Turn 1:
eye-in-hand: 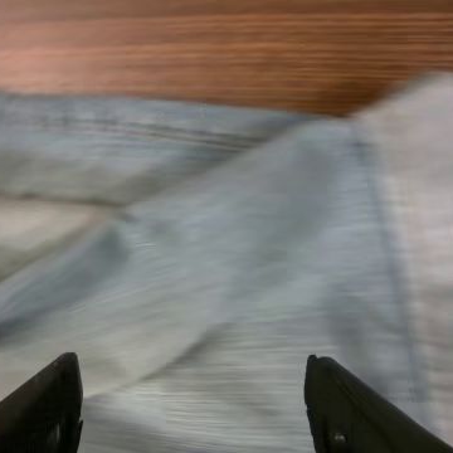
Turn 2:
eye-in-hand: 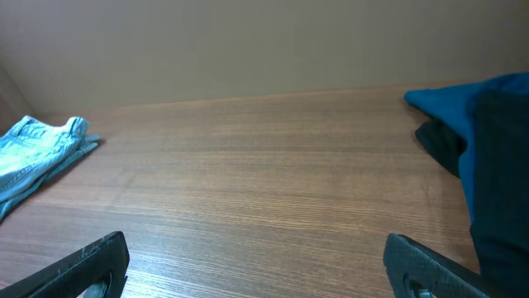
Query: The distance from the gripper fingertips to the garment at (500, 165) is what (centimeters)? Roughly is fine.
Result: 32 centimeters
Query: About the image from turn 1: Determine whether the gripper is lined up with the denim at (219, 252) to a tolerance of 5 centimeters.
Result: Yes
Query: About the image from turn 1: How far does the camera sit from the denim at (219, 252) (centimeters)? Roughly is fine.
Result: 20 centimeters
